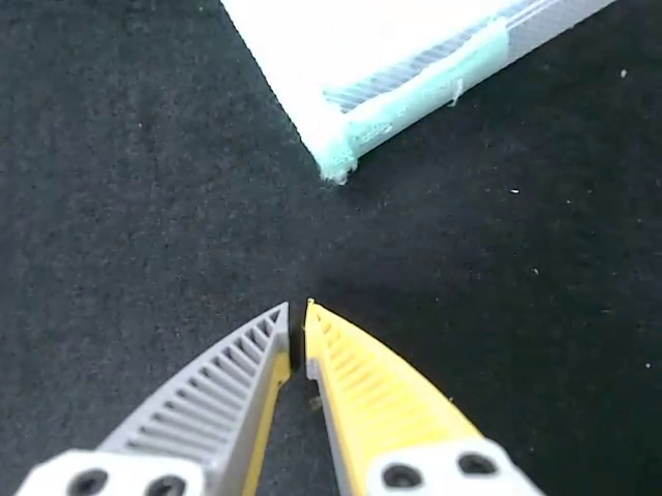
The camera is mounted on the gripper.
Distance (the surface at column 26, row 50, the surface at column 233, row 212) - 8.7cm
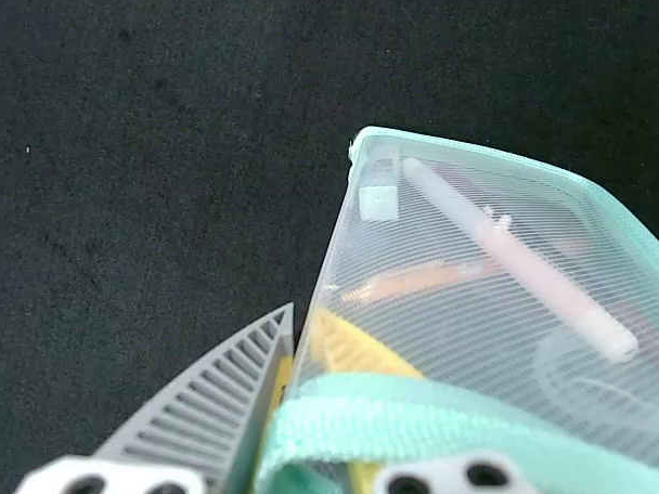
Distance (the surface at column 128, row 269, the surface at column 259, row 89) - 11.9cm
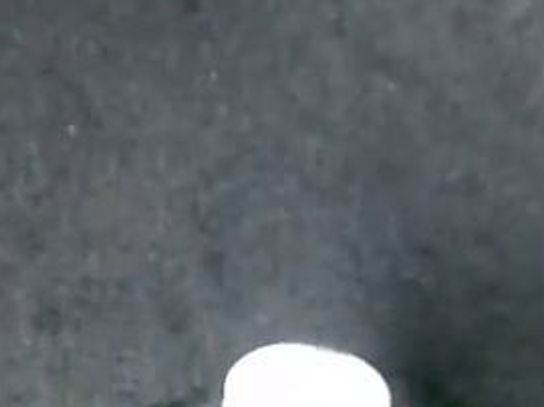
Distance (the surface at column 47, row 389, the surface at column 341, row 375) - 4.7cm
